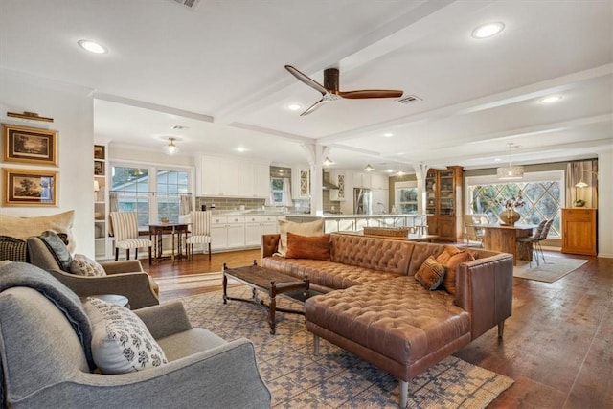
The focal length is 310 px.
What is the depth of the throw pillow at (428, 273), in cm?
248.4
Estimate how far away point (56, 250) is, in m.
2.215
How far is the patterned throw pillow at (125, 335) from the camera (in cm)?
102.2
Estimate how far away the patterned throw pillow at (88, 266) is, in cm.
235.0
